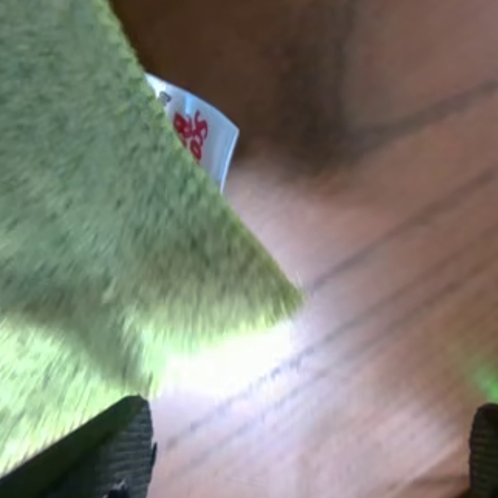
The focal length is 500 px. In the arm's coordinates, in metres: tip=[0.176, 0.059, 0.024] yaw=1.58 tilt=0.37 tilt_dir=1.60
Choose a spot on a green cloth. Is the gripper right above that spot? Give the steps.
Green cloth: pixel (44, 260)
Going straight down, the gripper lands at: (254, 335)
Gap right in the image ≈ -0.043 m
Gap up in the image ≈ 0.028 m
Image right, in the arm's axes = (cos(yaw), sin(yaw)) = (cos(1.58), sin(1.58)) = (-0.009, 1.000)
Image up, in the arm's axes = (-sin(yaw), cos(yaw)) = (-1.000, -0.009)
Move = gap right × image right + gap up × image up = -0.043 × (-0.009, 1.000) + 0.028 × (-1.000, -0.009) = (-0.028, -0.043) m
Target = tip + move = (0.176, 0.059) + (-0.028, -0.043) = (0.148, 0.016) m
Distance to move = √((-0.028)² + (-0.043)²) = 0.051 m
Lined up (within 0.02 m)? 0.051 ≥ 0.02, so no
